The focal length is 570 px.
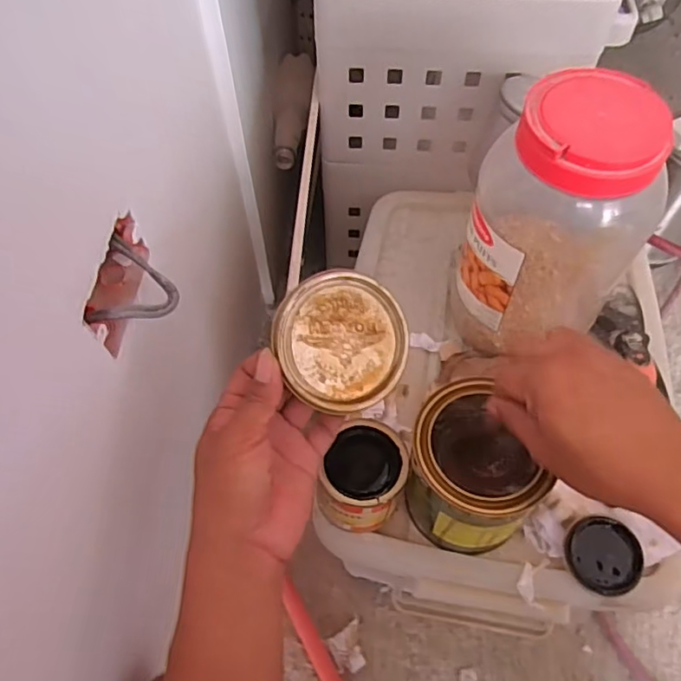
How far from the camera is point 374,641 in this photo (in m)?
0.696

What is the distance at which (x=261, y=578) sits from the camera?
0.347 metres

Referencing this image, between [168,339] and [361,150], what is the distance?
1.164ft

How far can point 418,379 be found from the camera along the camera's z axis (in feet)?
1.973

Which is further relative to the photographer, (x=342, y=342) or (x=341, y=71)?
(x=341, y=71)

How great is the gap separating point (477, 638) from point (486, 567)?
26.7 cm

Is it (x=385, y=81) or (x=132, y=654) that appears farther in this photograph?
(x=385, y=81)

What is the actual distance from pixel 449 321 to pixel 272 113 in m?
0.418

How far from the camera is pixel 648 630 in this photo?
2.331 feet

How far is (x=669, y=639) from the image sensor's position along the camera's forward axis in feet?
2.318

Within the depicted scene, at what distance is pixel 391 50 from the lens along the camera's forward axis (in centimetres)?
59.3

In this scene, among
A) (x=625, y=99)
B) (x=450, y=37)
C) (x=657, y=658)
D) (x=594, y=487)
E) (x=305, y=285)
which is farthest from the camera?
(x=657, y=658)

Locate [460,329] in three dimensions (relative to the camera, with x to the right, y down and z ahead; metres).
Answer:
(0.131, -0.012, 0.626)

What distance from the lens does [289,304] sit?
0.376m

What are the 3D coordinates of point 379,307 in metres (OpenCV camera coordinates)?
(0.027, -0.023, 0.397)

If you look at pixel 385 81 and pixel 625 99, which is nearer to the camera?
pixel 625 99

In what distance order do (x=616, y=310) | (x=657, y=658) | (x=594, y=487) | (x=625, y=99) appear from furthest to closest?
(x=657, y=658) → (x=616, y=310) → (x=625, y=99) → (x=594, y=487)

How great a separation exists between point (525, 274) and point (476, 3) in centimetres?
26.2

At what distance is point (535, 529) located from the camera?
0.509 meters

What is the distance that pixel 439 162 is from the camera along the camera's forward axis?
70.8 cm

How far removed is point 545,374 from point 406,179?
44.6cm

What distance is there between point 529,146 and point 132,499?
0.398m

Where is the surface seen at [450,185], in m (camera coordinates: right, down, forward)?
(0.140, -0.196, 0.726)
